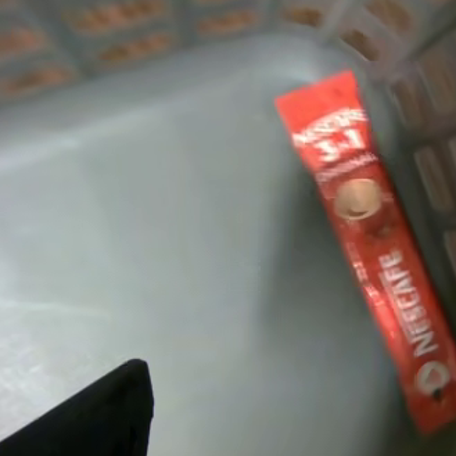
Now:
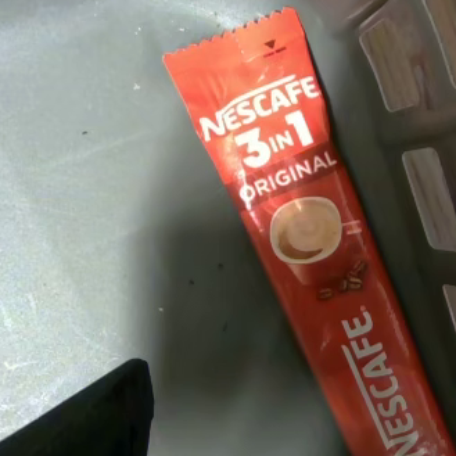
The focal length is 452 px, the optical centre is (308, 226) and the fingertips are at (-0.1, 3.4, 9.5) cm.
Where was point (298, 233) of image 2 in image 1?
[352, 200]
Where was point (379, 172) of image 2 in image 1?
[401, 164]
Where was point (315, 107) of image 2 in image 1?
[362, 126]
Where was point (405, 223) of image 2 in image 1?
[419, 194]
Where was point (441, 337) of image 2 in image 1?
[443, 266]
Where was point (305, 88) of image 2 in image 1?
[355, 115]
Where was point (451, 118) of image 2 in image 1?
[438, 131]
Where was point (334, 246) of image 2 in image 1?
[375, 208]
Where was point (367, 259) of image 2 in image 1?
[395, 217]
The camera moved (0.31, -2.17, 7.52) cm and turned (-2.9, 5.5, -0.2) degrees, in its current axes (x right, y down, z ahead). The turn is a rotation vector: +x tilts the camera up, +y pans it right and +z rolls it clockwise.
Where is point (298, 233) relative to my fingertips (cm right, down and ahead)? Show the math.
Match in image 1: (352, 200)
Lens distortion: small
Without the rotation = (352, 200) rotated by (2.9, -5.5, 0.2) degrees = (309, 177)
Parallax in y = 177 - 233 = -56 px
Pixels from centre = 177 - 226 = -49 px
Depth = (focal length · move down - pixels from centre · move ahead) / parallax = (452 · (-2.17) - (-49) · 7.52) / (-56) = (-980.84 - (-368.48)) / (-56) = -612.36 / (-56) = 10.9 cm
Right of the camera = (x - centre x) · depth / focal length = (298 - 308) · 10.9 / 452 = -0.2 cm
Down from the camera = (y - centre y) · depth / focal length = (233 - 226) · 10.9 / 452 = 0.2 cm
From the fingertips = (right, down, depth) - fingertips = (-0.2, 0.2, 10.9) - (-0.1, 3.4, 9.5) = (-0.1, -3.2, 1.4) cm
Between the fingers? no
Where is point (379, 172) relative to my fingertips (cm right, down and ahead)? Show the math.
Match in image 1: (401, 164)
Lens distortion: small
Without the rotation = (401, 164) rotated by (2.9, -5.5, 0.2) degrees = (357, 142)
Parallax in y = 142 - 172 = -30 px
Pixels from centre = 142 - 226 = -84 px
Depth = (focal length · move down - pixels from centre · move ahead) / parallax = (452 · (-2.17) - (-84) · 7.52) / (-30) = (-980.84 - (-631.68)) / (-30) = -349.16 / (-30) = 11.6 cm
Right of the camera = (x - centre x) · depth / focal length = (379 - 308) · 11.6 / 452 = 1.8 cm
Down from the camera = (y - centre y) · depth / focal length = (172 - 226) · 11.6 / 452 = -1.4 cm
From the fingertips = (right, down, depth) - fingertips = (1.8, -1.4, 11.6) - (-0.1, 3.4, 9.5) = (1.9, -4.8, 2.1) cm
Between the fingers? no
